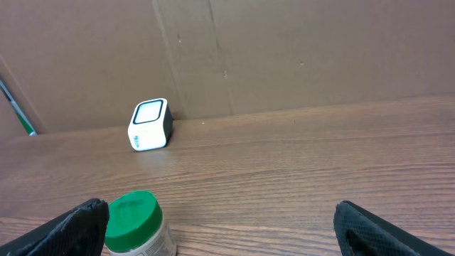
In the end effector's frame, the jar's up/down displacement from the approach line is 12 cm down.
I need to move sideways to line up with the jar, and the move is 9 cm left.
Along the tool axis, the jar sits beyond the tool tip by 10 cm.
